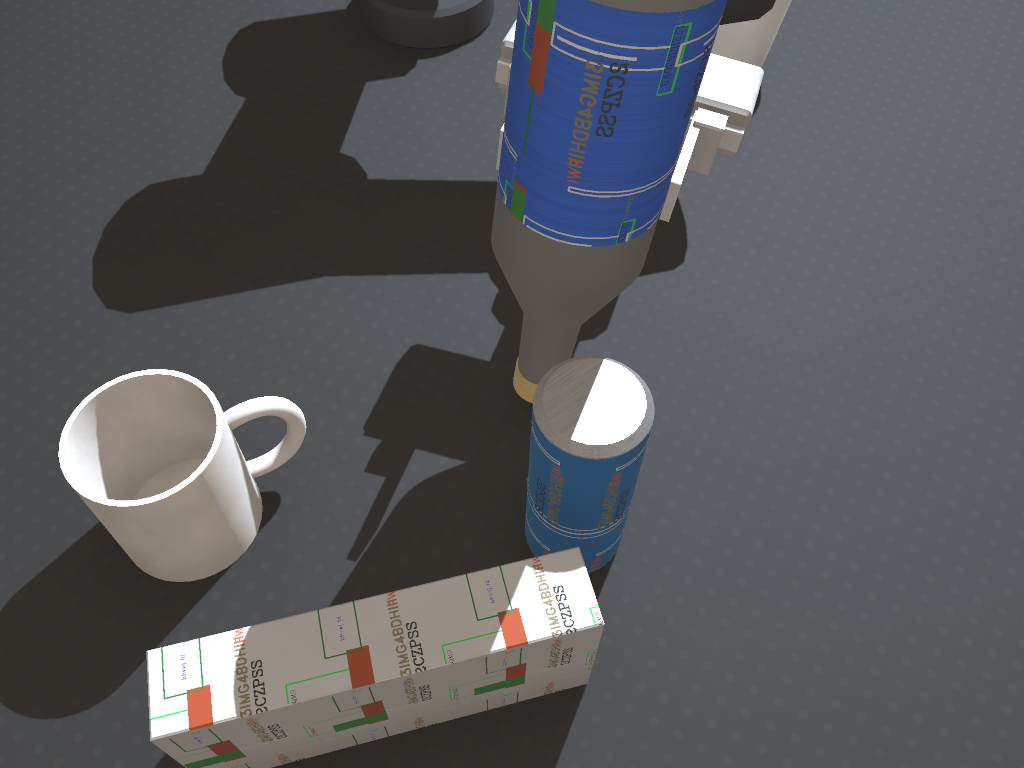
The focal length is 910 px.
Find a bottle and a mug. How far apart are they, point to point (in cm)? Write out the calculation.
Bottle: pixel (590, 155), depth ~ 35.6 cm
Mug: pixel (159, 451), depth ~ 50.6 cm
Difference in the image plane ~ 25.9 cm
Depth difference = 50.6 - 35.6 = 15.0 cm
Straight-line distance = sqrt(difference in the image plane**2 + depth difference**2) = sqrt(25.9**2 + 15.0**2) = 29.9 cm
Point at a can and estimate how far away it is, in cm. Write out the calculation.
Location: (585, 456)
Edge pixels: (530, 446), (637, 476)
Size in pixels = sqrt((637 - 530)**2 + (476 - 446)**2) = 111 px
Actual size ~ 5.0 cm
Depth = focal length * actual size / size in pixels = 910 * 5.0 / 111 = 41.0 cm
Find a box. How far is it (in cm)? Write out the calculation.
Location: (375, 665)
Edge pixels: (149, 723), (600, 614)
Size in pixels = sqrt((600 - 149)**2 + (723 - 614)**2) = 464 px
Actual size ~ 18.6 cm
Depth = focal length * actual size / size in pixels = 910 * 18.6 / 464 = 36.5 cm
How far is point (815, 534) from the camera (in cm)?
50.8
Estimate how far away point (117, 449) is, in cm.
47.9
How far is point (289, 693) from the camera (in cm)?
36.8
